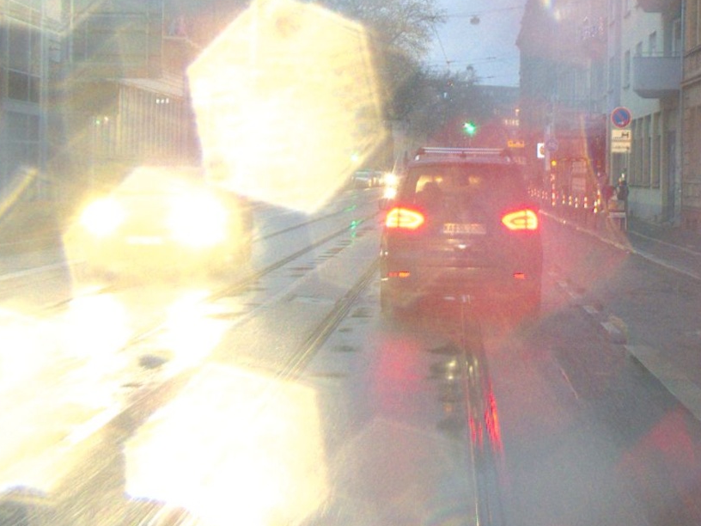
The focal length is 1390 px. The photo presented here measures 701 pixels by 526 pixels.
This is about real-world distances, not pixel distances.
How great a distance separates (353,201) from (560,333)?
2.55 meters

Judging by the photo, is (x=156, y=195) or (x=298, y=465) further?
(x=156, y=195)

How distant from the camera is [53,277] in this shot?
2023cm

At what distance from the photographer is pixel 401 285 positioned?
14.8 m

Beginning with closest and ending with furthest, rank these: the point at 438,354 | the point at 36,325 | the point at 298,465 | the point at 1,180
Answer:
the point at 298,465 < the point at 36,325 < the point at 438,354 < the point at 1,180

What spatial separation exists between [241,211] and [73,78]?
27.5m

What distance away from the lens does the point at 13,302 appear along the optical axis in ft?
53.0

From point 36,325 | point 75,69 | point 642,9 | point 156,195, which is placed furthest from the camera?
point 75,69

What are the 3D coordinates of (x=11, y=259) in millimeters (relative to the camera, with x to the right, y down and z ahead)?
(-5595, -81, 23807)

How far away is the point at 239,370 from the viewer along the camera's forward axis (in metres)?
10.9

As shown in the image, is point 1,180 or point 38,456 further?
point 1,180

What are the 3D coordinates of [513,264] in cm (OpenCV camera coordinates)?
(173, 2, 1467)

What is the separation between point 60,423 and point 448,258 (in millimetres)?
6748

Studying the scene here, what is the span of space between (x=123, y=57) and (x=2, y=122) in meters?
7.91

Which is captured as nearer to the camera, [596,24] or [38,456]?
[38,456]

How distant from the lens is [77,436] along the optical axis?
26.6 feet

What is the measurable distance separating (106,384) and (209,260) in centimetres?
1054

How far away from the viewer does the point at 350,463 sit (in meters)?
7.53

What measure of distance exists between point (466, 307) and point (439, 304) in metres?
0.29

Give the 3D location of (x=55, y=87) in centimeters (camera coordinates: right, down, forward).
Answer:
(-961, -551, 4644)

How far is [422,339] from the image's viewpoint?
14.1 metres

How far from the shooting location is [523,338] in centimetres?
1457

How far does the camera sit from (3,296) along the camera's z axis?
55.2 ft
